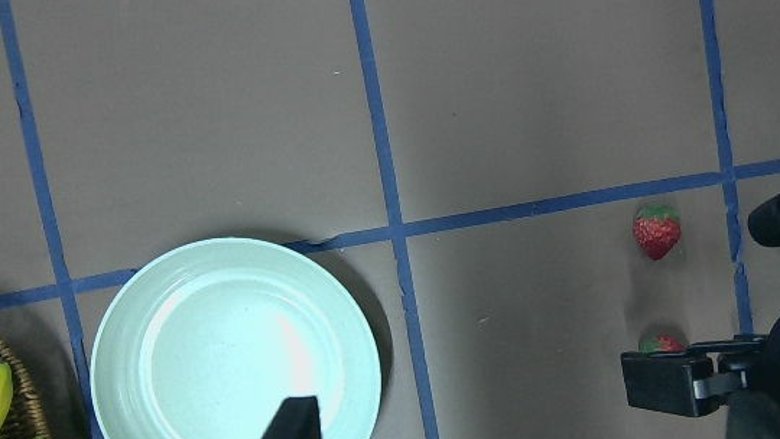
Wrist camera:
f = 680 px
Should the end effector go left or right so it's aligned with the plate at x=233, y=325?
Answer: left
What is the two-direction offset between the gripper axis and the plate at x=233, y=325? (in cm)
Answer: 18.2 left, 7.6 down
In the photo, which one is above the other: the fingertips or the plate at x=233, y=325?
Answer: the plate at x=233, y=325
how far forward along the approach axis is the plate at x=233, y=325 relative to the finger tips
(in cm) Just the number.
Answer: 28.7
